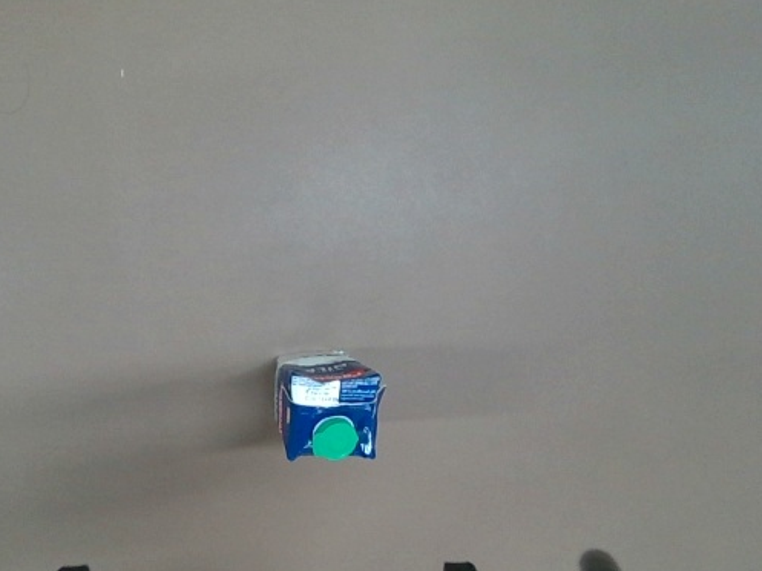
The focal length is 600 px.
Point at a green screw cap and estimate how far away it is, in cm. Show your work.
Location: (336, 435)
Opposite edges: (313, 438), (358, 438)
Size in pixels = 358 − 313 = 45 px
Real size ≈ 3.3 cm
Distance = focal length × real size / size in pixels = 600 × 3.3 / 45 = 44.0 cm
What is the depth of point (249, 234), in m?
0.615
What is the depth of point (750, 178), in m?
0.622
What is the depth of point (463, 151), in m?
0.610
